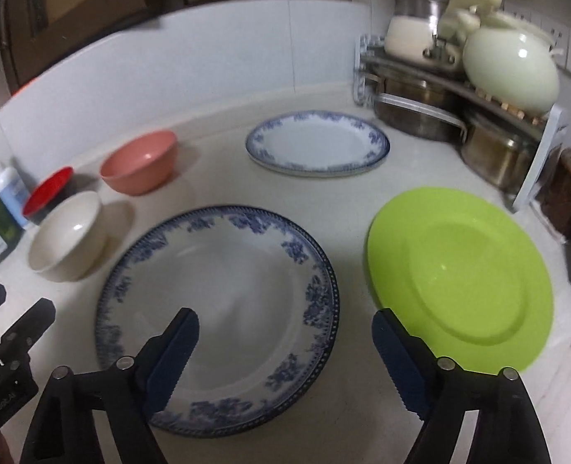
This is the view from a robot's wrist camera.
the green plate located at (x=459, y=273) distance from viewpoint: 19.0 cm.
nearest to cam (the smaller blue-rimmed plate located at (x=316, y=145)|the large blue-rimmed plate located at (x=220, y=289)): The large blue-rimmed plate.
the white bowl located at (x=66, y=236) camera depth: 24.3 cm.
